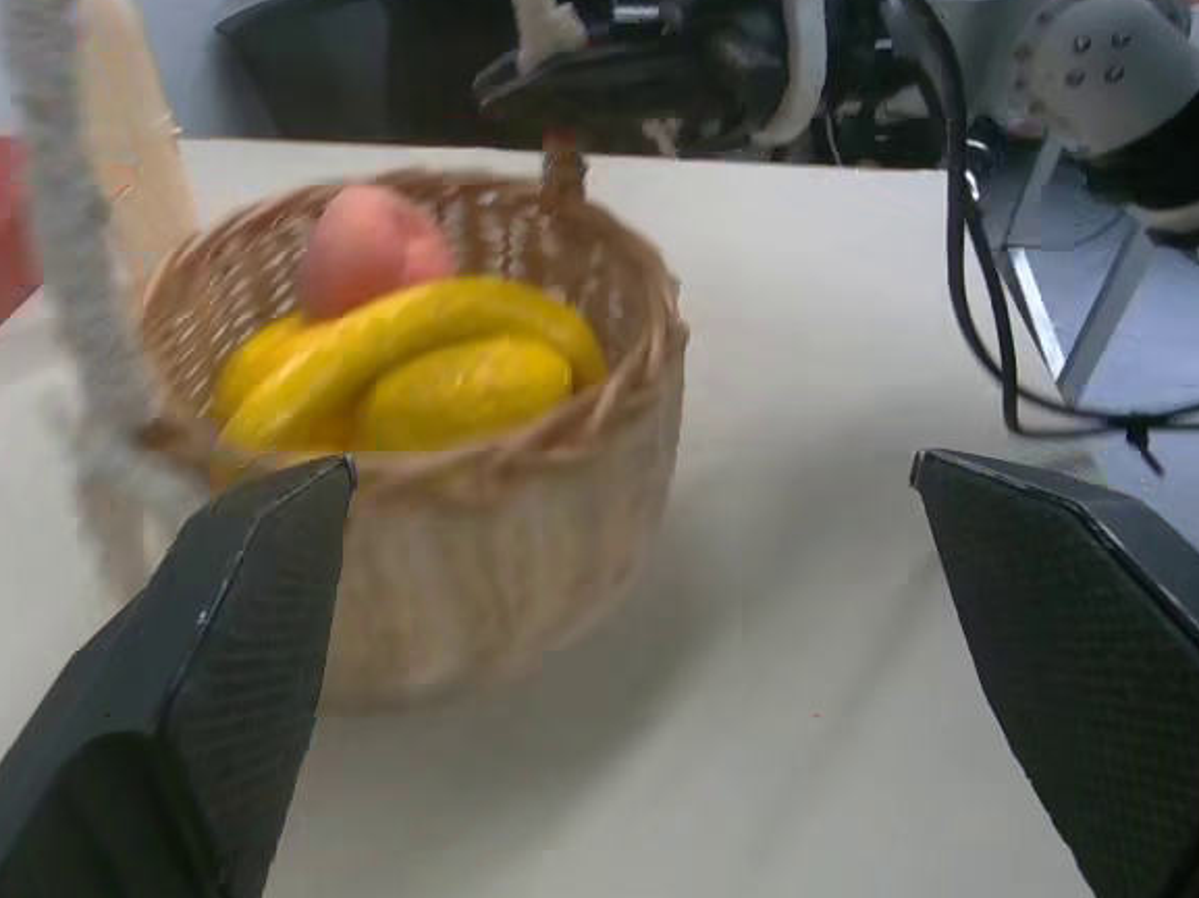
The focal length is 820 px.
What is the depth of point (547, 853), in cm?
24.1
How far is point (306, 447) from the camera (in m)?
0.26
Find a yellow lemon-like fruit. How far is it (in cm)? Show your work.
Location: (460, 389)
Edge pixels: (354, 425), (568, 364)
Apparent size = √((568 − 354)² + (425 − 364)²) = 223 px
Actual size ≈ 7.5 cm
Depth = focal length × actual size / apparent size = 820 × 7.5 / 223 = 27.6 cm
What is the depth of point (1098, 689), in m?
0.07
